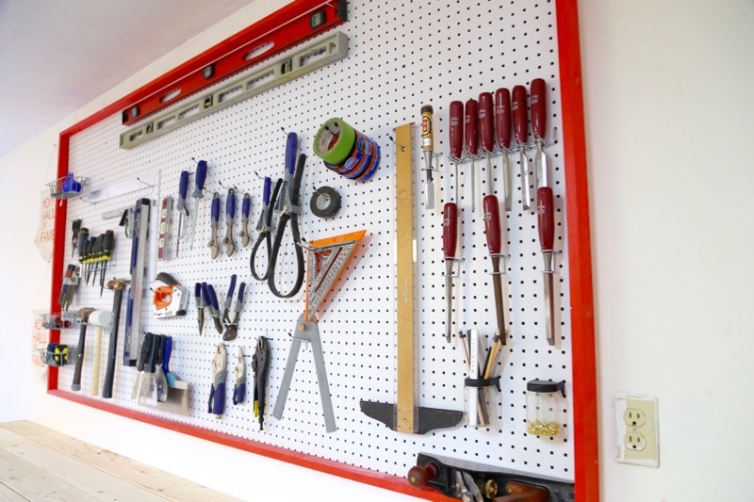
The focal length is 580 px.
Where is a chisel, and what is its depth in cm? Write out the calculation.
Location: (548, 254)
Opposite edges: (544, 186), (551, 343)
Size in the image = √((551 − 544)² + (343 − 186)²) = 157 px
Actual size ≈ 28.2 cm
Depth = focal length × actual size ÷ size in the image = 580 × 28.2 ÷ 157 = 104.2 cm
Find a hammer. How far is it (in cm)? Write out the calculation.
Location: (113, 333)
Opposite edges: (106, 398), (119, 279)
Size in the image = √((119 − 106)² + (398 − 279)²) = 120 px
Actual size ≈ 41.8 cm
Depth = focal length × actual size ÷ size in the image = 580 × 41.8 ÷ 120 = 202.0 cm
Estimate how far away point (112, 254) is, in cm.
213.1
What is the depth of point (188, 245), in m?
1.787
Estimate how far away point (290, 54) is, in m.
1.530
